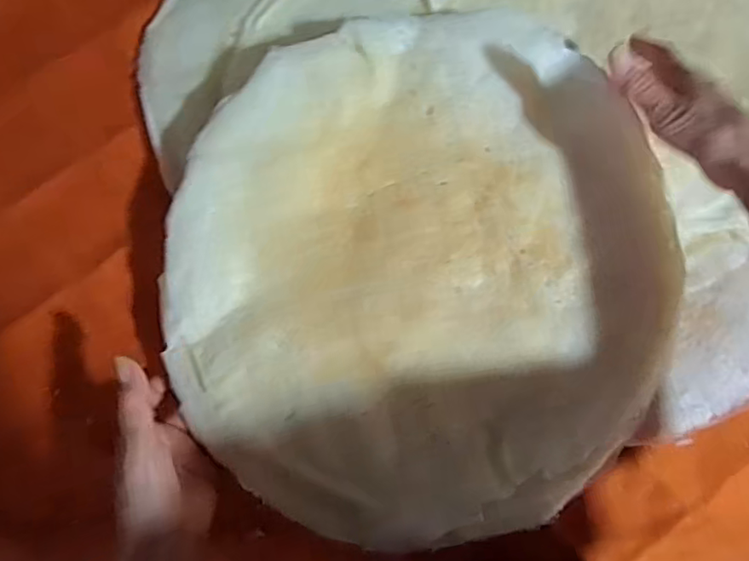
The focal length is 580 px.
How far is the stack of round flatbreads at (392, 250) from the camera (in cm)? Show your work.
Opposite edges: (422, 15), (422, 550)
Actual span ≈ 39.0 cm
Apparent span = 550 - 15 = 535 px
Depth = focal length · actual span / apparent span = 580 · 39.0 / 535 = 42.3 cm
